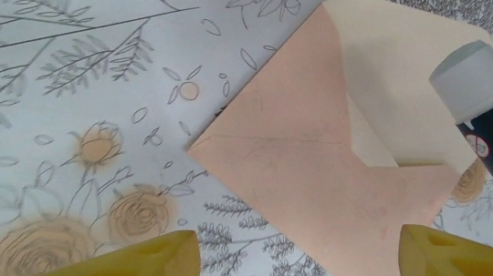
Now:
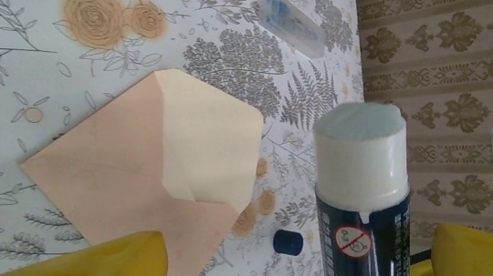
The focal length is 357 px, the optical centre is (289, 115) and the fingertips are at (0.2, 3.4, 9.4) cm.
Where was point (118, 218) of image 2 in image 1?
[304, 198]
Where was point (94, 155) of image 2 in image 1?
[264, 127]
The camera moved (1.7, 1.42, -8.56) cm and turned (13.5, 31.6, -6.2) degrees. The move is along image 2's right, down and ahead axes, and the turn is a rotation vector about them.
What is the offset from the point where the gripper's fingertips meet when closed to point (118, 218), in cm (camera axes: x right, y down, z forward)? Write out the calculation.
Same point in image 1: (304, 198)
Lens distortion: small
Corrected for the turn = (304, 198) rotated by (-13.5, -31.6, 6.2) degrees = (61, 307)
Disparity in y = 307 - 218 = 89 px
Pixels from centre = 307 - 115 = 192 px
Depth = (focal length * move down - pixels from centre * move ahead) / disparity = (357 * 1.42 - 192 * (-8.56)) / 89 = (506.94 - (-1643.52)) / 89 = 2150.46 / 89 = 24.2 cm
Right of the camera: about -11.8 cm
Down from the camera: about 7.1 cm
From the fingertips = (right, down, depth) - fingertips = (-11.8, 7.1, 24.2) - (0.2, 3.4, 9.4) = (-12.0, 3.7, 14.8) cm
Between the fingers? no
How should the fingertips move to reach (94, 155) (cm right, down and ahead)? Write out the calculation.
Same point in image 1: (264, 127)
Lens distortion: small
Corrected for the turn = (264, 127) rotated by (-13.5, -31.6, 6.2) degrees = (19, 212)
Disparity in x = 19 - 94 = -75 px
Pixels from centre = 19 - 289 = -270 px
Depth = (focal length * move right - pixels from centre * move ahead) / disparity = (357 * 1.7 - (-270) * (-8.56)) / (-75) = (606.9 - 2311.2) / (-75) = -1704.3 / (-75) = 22.7 cm
Right of the camera: about -12.6 cm
Down from the camera: about 2.6 cm
From the fingertips = (right, down, depth) - fingertips = (-12.6, 2.6, 22.7) - (0.2, 3.4, 9.4) = (-12.8, -0.8, 13.3) cm
Between the fingers? no
